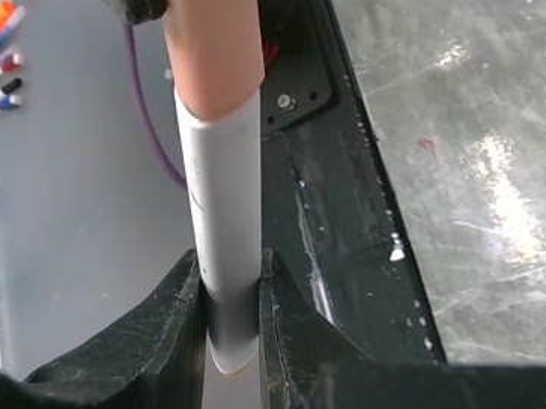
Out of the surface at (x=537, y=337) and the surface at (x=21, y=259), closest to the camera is the surface at (x=537, y=337).
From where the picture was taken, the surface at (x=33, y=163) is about 26 inches away.
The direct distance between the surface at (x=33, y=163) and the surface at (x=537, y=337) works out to 21 inches.
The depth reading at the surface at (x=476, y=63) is 14 inches.
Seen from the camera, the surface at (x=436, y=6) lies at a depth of 15 inches.
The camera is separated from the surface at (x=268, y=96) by 18 inches.
